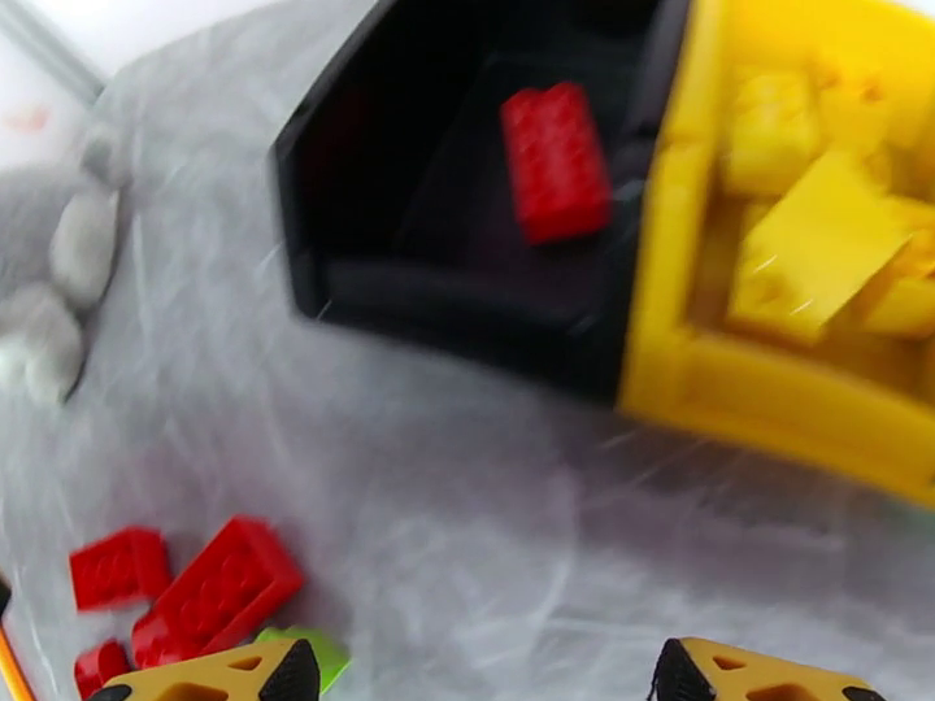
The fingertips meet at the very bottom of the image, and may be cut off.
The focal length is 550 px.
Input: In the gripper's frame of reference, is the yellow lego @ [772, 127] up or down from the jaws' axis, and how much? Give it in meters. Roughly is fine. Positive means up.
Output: 0.10
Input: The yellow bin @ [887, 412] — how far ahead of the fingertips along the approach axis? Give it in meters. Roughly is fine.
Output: 0.04
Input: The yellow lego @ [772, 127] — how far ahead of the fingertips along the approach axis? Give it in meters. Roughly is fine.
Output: 0.11
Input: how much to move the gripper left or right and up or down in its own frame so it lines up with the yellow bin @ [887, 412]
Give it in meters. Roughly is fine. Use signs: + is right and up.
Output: [0.11, 0.03]
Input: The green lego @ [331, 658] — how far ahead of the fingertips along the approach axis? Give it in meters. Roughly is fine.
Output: 0.06
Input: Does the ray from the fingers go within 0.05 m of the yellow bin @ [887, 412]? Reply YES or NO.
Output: NO.
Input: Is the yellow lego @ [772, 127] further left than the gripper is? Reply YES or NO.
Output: NO.
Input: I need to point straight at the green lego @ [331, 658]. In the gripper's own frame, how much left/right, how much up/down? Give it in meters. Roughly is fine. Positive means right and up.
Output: [-0.06, -0.08]
